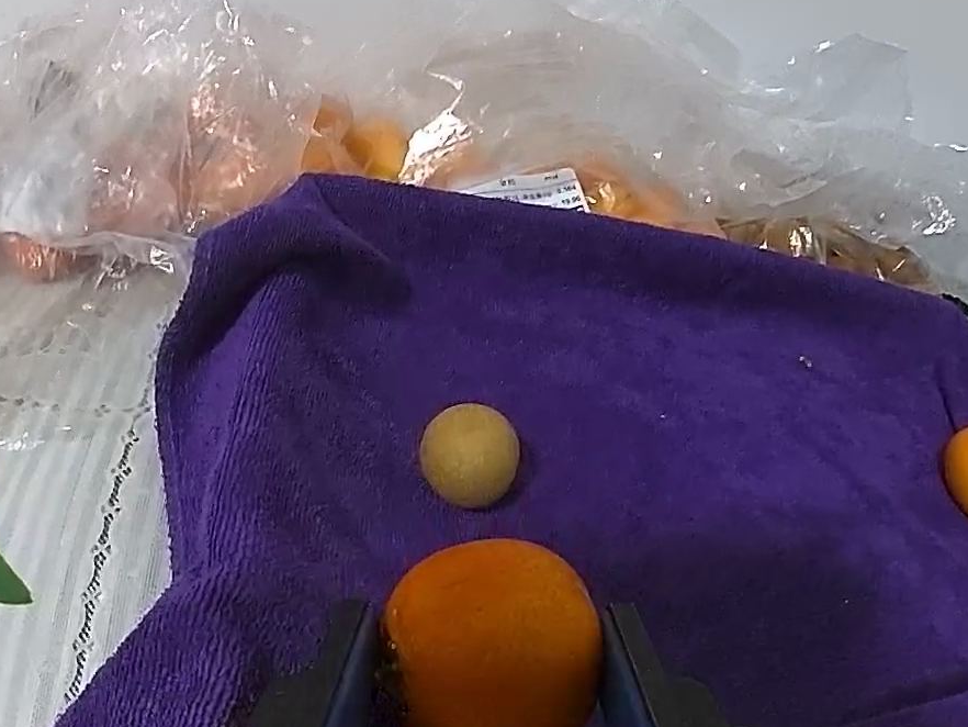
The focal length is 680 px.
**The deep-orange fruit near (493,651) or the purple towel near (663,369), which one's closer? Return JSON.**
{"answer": "deep-orange fruit"}

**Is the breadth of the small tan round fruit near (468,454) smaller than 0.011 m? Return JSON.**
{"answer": false}

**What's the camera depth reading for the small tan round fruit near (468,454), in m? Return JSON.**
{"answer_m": 0.17}

